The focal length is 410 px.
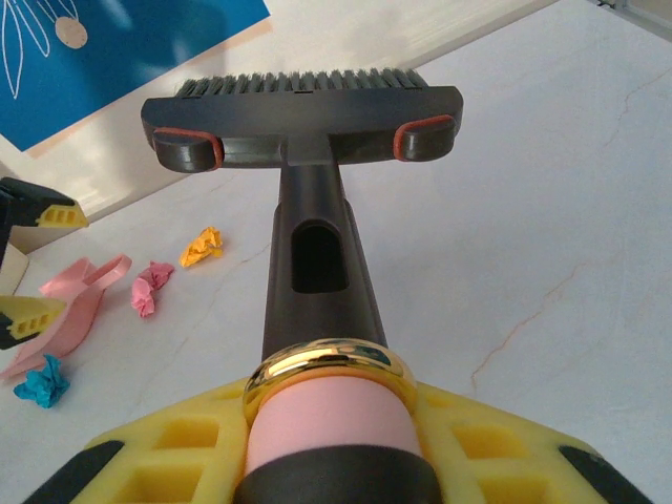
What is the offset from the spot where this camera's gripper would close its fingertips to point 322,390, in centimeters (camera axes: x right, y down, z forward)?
(-0.3, -1.3, -3.2)

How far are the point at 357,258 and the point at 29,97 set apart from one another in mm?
648

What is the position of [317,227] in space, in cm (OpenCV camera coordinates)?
(-0.4, -0.6, 9.9)

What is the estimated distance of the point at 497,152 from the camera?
374mm

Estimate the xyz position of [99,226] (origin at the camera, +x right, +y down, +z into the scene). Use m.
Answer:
(-0.363, -0.040, 0.634)

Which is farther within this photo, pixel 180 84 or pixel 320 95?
pixel 180 84

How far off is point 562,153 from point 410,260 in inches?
6.18

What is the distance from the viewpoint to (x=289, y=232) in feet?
0.32

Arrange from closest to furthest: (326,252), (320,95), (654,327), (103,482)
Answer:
(103,482), (326,252), (320,95), (654,327)

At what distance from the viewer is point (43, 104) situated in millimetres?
555

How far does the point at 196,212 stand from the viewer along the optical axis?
20.92 inches

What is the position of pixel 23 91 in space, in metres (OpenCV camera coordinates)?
(-0.412, -0.213, 0.542)

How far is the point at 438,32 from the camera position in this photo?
1.782 ft

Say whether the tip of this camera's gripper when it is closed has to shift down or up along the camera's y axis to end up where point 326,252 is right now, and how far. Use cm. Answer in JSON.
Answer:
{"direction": "up", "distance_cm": 3.4}

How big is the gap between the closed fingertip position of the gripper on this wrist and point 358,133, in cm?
10.2

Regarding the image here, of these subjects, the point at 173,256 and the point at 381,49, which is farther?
the point at 381,49

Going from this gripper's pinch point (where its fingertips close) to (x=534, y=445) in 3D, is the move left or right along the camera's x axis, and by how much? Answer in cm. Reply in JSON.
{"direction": "right", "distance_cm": 2.9}

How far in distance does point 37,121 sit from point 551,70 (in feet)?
2.15

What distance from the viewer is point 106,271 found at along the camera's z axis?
47.9cm

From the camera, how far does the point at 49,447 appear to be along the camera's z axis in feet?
1.21

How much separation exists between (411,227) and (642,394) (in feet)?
0.65

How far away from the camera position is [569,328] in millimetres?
251

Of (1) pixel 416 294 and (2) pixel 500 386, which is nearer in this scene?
(2) pixel 500 386

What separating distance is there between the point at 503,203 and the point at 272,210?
24.4 cm

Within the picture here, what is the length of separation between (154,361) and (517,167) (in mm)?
371

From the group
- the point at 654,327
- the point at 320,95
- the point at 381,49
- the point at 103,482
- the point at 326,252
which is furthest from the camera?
the point at 381,49

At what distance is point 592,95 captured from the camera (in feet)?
1.22
